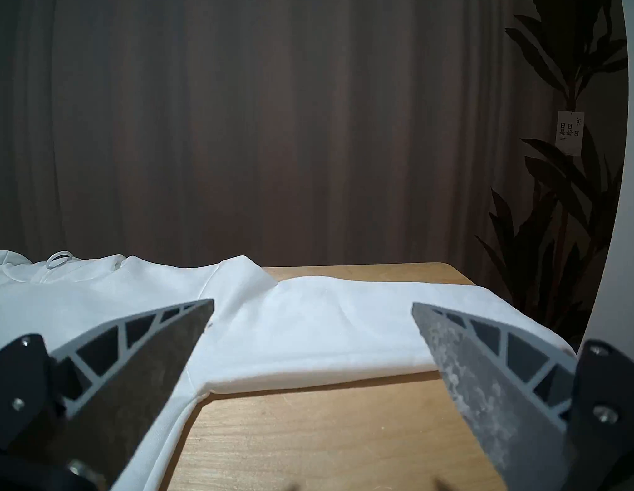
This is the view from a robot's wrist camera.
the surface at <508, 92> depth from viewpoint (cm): 97.2
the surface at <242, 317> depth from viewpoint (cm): 33.2
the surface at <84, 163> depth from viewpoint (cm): 91.4
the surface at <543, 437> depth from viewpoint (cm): 5.3
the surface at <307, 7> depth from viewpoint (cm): 83.7
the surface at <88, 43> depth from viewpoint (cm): 79.7
